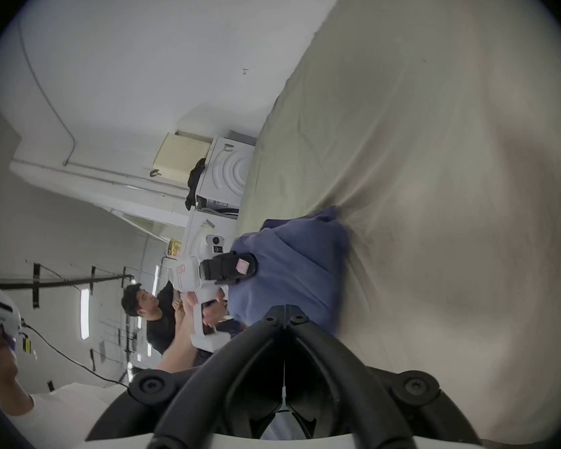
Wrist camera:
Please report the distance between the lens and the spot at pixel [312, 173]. Somewhere near 0.228 m.
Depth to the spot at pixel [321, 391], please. Close to 0.052 m.
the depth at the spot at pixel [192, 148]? 1.395 m or so.
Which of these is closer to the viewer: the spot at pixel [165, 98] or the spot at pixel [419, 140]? The spot at pixel [419, 140] is nearer.
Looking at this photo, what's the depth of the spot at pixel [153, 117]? I'd say 1.287 m.
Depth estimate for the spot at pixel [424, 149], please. Somewhere near 0.091 m.
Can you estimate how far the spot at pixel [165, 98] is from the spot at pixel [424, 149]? Around 1.671 m.
